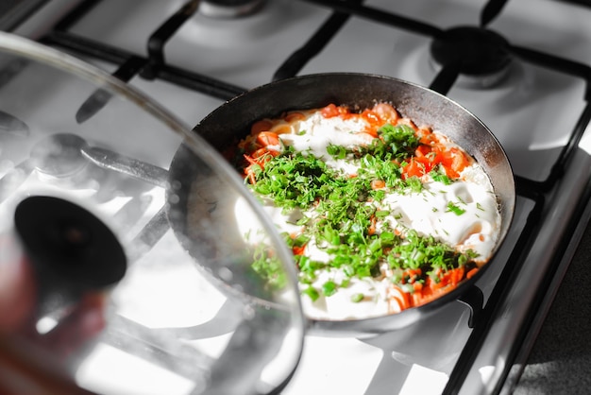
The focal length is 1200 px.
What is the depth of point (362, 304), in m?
0.846
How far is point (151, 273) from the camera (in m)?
0.710
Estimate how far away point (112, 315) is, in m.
0.699
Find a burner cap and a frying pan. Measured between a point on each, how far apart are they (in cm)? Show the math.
Burner cap: pixel (473, 53), depth ≈ 105.0 cm
Frying pan: pixel (356, 98), depth ≈ 98.5 cm
Offset in the image plane ≈ 11.5 cm
Depth offset = 105.0 − 98.5 = 6.5 cm
Total distance = √(offset in the image plane² + depth offset²) = √(11.5² + 6.5²) = 13.2 cm
